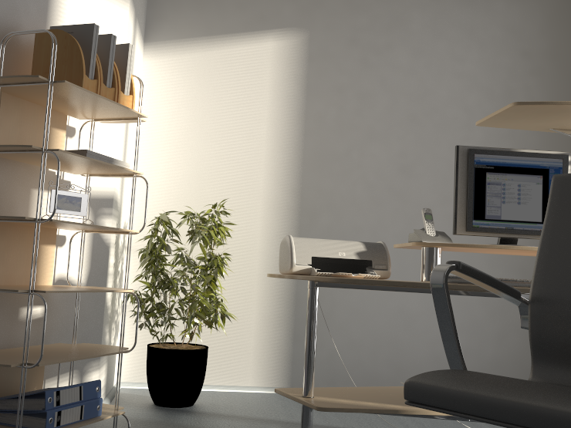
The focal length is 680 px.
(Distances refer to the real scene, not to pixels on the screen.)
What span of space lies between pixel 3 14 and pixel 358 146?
2.38 metres

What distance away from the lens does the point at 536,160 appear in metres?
2.85

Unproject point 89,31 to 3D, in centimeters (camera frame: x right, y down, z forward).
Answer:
(-77, -72, 269)

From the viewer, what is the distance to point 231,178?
433 centimetres

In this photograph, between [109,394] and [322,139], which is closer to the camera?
[109,394]

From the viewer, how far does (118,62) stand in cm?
292

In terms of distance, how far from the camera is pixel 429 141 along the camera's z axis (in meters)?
4.50

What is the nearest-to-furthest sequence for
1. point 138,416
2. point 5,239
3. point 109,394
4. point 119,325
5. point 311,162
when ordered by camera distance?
point 5,239 < point 138,416 < point 109,394 < point 119,325 < point 311,162

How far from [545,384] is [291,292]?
2.99 m

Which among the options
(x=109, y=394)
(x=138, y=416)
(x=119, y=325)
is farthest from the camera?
(x=119, y=325)

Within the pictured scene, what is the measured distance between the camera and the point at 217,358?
423cm

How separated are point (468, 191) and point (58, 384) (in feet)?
6.34

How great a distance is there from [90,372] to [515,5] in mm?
3589

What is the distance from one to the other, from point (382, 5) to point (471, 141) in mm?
1083

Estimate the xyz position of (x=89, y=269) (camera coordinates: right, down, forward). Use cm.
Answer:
(-94, 26, 328)

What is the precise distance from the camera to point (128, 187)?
405 centimetres

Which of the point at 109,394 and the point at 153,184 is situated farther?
the point at 153,184

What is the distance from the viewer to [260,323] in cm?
428

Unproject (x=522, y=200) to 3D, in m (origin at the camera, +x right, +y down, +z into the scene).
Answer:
(0.98, -0.06, 2.83)

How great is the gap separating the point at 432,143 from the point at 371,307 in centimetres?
115

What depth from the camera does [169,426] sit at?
10.5 ft

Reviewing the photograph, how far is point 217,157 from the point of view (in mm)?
4327

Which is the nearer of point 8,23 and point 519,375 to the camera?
point 8,23
